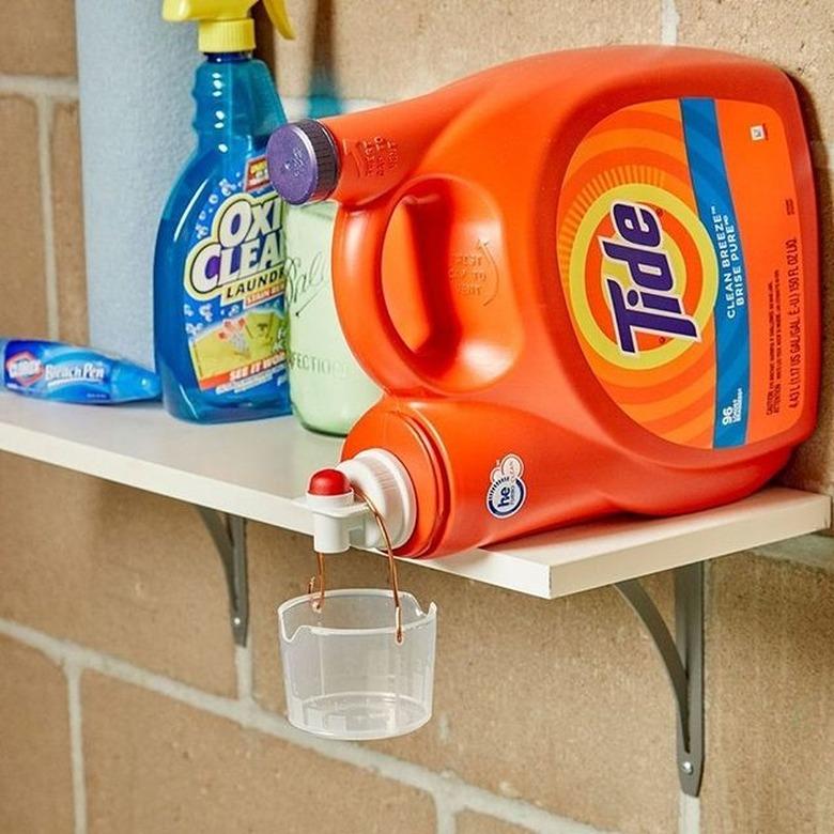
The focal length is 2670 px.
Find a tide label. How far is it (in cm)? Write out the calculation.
Pixel: (689, 268)
Edges: (660, 102), (717, 445)
Size in the image = sqrt((717 - 660)^2 + (445 - 102)^2) = 348 px
Actual size ≈ 19.2 cm
Depth = focal length * actual size / size in the image = 2670 * 19.2 / 348 = 147.3 cm
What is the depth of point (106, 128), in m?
1.796
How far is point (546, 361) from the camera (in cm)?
142.8
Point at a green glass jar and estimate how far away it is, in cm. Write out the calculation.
Pixel: (319, 329)
Edges: (302, 207), (334, 432)
Size in the image = sqrt((334 - 302)^2 + (432 - 207)^2) = 227 px
Actual size ≈ 14.1 cm
Depth = focal length * actual size / size in the image = 2670 * 14.1 / 227 = 165.8 cm
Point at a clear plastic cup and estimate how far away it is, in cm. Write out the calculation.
Pixel: (357, 664)
Edges: (280, 641), (432, 686)
Size in the image = sqrt((432 - 280)^2 + (686 - 641)^2) = 159 px
Actual size ≈ 8.9 cm
Depth = focal length * actual size / size in the image = 2670 * 8.9 / 159 = 149.5 cm
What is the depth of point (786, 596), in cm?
157.9
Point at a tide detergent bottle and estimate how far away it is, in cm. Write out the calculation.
Pixel: (572, 287)
Edges: (311, 488), (807, 180)
Size in the image = sqrt((807 - 311)^2 + (488 - 180)^2) = 584 px
Actual size ≈ 31.7 cm
Depth = focal length * actual size / size in the image = 2670 * 31.7 / 584 = 144.9 cm
